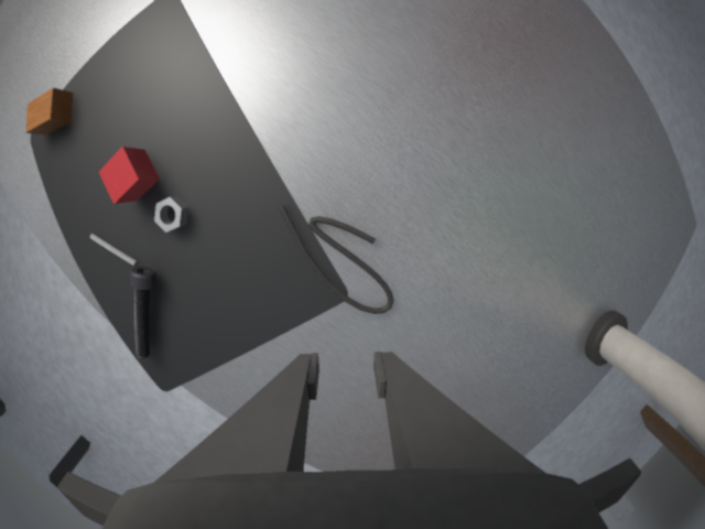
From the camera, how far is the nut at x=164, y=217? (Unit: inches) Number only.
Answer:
11.0
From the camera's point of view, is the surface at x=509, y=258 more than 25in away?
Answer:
No
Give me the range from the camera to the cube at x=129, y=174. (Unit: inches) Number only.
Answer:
9.2
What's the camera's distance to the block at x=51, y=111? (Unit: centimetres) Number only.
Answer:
20.4
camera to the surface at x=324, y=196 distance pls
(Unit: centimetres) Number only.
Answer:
29.3
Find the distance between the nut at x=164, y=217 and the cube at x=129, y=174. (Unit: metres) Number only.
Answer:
0.063
